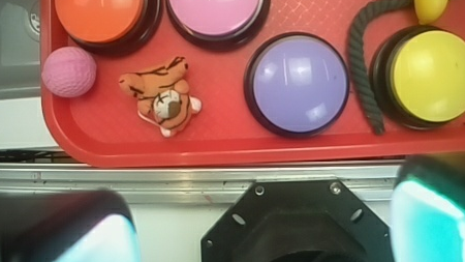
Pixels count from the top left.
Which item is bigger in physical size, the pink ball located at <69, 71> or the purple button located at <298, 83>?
The purple button
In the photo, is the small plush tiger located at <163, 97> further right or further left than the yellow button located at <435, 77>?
Left
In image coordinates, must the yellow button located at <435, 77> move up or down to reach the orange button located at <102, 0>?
Up
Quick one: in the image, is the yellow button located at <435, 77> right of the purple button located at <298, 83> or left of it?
Right
